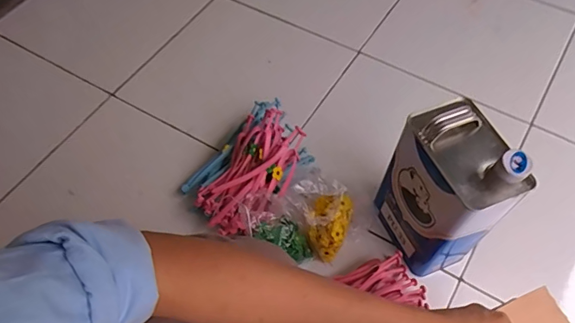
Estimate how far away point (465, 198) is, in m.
0.595
